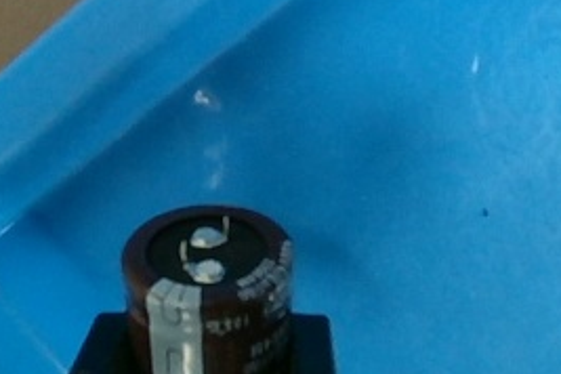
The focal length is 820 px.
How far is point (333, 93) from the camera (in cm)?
16.8
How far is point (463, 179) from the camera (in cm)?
16.8
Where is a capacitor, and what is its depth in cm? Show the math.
Position in the image: (204, 267)
Opposite edges: (135, 352), (288, 352)
Span in the image = 288 − 135 = 153 px
True span ≈ 2.6 cm
Distance = focal length × true span ÷ span in the image = 820 × 2.6 ÷ 153 = 13.9 cm
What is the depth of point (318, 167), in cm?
17.3
